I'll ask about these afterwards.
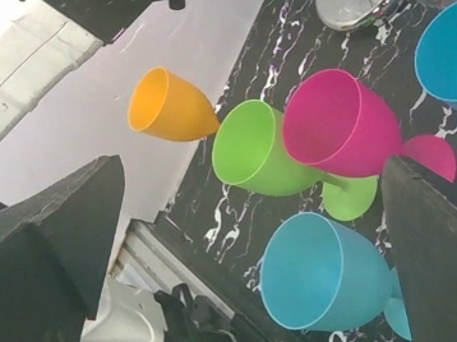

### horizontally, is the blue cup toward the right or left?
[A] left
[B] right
B

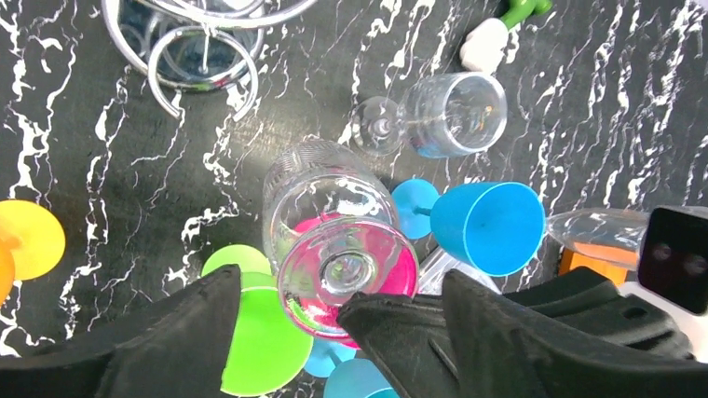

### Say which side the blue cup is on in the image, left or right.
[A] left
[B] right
B

